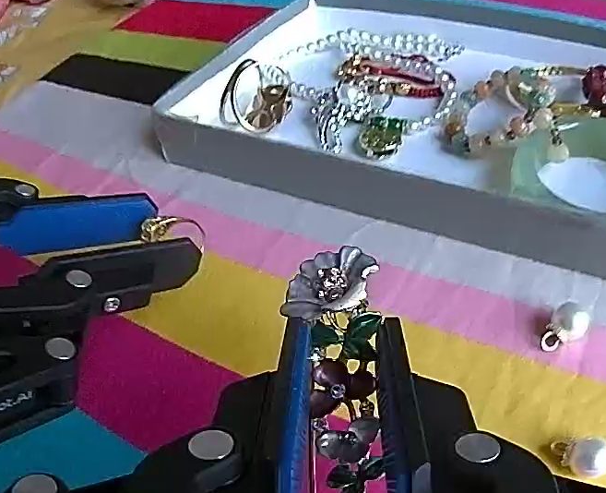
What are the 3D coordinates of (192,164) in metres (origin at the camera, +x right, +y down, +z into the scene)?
(-0.058, -0.042, 0.292)

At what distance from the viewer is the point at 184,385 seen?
20.3 cm

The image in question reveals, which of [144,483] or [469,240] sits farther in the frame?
[469,240]

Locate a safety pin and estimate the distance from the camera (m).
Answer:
(336, 374), 0.122 m

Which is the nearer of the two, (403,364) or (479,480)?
(479,480)

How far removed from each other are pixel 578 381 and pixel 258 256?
138 millimetres

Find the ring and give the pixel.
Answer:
(163,224)

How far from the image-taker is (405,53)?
338 millimetres

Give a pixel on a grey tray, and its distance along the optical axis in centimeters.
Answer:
(428, 201), 22.3 centimeters

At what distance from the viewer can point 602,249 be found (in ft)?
0.630

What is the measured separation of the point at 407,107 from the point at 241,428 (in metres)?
0.248

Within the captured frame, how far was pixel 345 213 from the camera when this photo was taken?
0.830 ft

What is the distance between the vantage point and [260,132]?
11.72 inches

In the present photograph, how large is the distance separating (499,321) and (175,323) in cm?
12.5

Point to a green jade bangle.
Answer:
(598,174)

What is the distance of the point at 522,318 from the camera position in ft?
0.654

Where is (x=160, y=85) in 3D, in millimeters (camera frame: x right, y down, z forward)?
(-99, -109, 372)

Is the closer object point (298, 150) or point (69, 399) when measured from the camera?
point (69, 399)

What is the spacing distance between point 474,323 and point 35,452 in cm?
17.1

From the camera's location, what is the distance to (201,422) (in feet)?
0.625

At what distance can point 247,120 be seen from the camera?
30.9cm
